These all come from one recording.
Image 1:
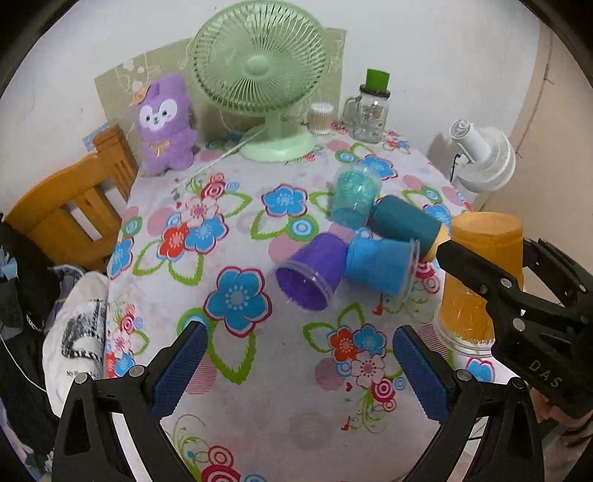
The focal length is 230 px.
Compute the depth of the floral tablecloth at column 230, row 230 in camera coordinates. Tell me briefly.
0.334 metres.
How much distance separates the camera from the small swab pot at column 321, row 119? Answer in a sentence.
I'd say 0.469 metres.
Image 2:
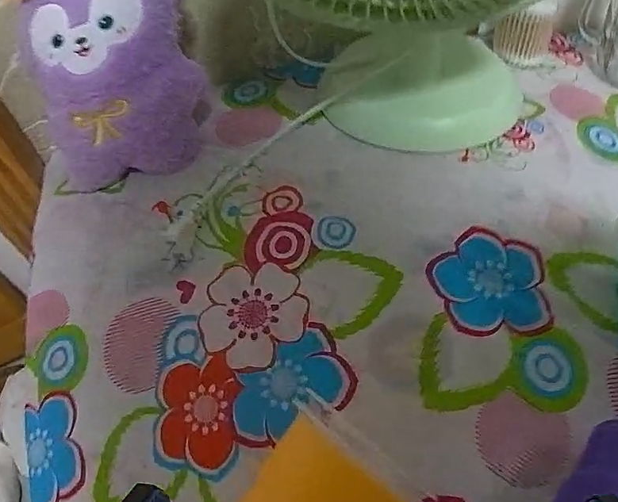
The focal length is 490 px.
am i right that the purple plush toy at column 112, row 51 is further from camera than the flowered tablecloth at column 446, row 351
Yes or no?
yes
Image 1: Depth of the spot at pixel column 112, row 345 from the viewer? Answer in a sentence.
The depth is 0.224 metres.
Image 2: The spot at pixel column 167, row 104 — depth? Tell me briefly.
0.351 metres, roughly.
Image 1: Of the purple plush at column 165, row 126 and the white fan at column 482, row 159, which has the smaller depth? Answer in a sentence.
The nearer one is the purple plush.
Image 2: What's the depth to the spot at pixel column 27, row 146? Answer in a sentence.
The spot at pixel column 27, row 146 sits about 0.418 metres away.
